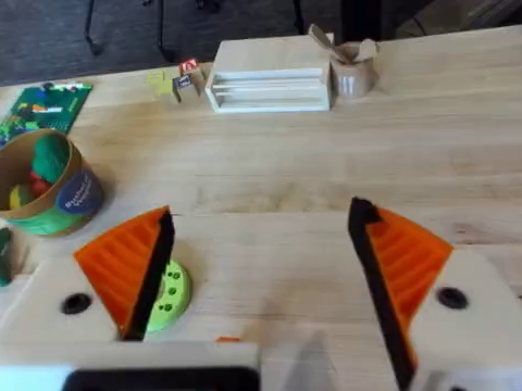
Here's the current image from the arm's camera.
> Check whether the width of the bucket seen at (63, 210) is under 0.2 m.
Yep.
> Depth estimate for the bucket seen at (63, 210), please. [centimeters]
55.3 cm.
